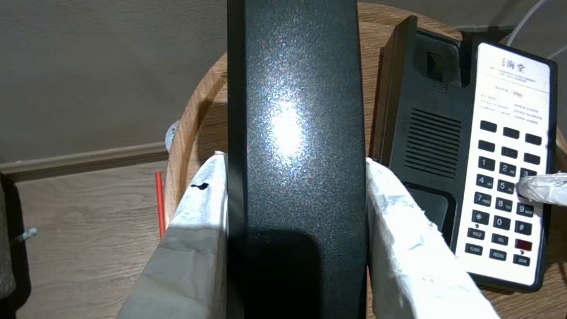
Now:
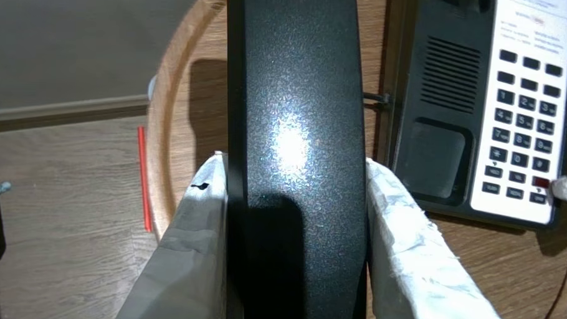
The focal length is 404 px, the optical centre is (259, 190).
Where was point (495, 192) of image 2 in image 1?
[478, 253]
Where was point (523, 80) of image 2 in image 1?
[503, 148]
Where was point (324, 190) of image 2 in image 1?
moved
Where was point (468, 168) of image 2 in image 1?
[451, 230]
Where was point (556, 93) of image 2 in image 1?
[536, 160]
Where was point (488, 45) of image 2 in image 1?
[468, 116]
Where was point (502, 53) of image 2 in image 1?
[482, 123]
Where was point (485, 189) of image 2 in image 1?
[467, 250]
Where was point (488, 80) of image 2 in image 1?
[469, 148]
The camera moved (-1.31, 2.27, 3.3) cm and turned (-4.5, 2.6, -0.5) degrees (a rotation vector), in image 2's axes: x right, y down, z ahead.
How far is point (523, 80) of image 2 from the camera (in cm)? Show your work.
Match in image 1: (503, 148)
Lens distortion: small
Corrected for the turn = (503, 148) rotated by (4.5, -2.6, 0.5) degrees = (482, 119)
Parallax in x = 482 - 523 = -41 px
Pixels from centre = 482 - 259 = 223 px
Depth = (focal length * move right - pixels from centre * move ahead) / parallax = (404 * (-1.31) - 223 * 3.3) / (-41) = (-529.24 - 735.9) / (-41) = -1265.14 / (-41) = 30.9 cm
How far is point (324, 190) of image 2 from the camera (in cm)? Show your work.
Match in image 1: it moved, so can't triangulate
Estimated depth ~ 9.0 cm
